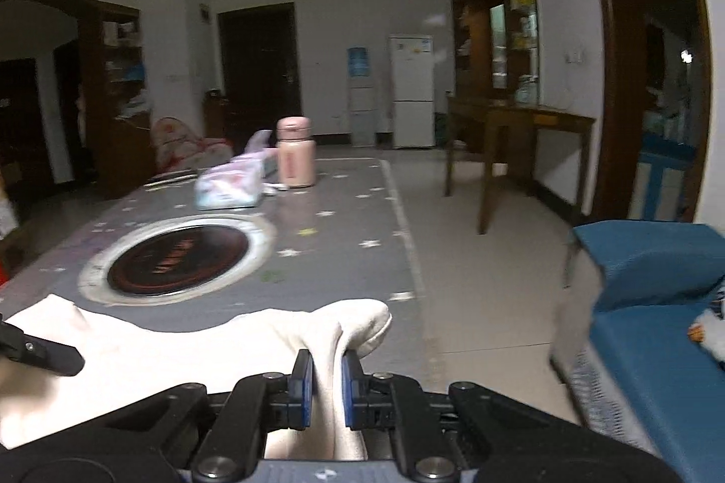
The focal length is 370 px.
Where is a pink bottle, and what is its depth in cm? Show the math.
Pixel: (296, 145)
Edges: (295, 116), (298, 187)
Size in the image = √((298 − 295)² + (187 − 116)²) = 71 px
True size ≈ 15.0 cm
Depth = focal length × true size / size in the image = 370 × 15.0 / 71 = 78.2 cm
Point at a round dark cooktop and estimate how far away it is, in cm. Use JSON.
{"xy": [177, 260], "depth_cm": 52.4}
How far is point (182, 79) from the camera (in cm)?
357.5
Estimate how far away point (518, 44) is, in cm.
250.2
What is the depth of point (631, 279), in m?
0.72
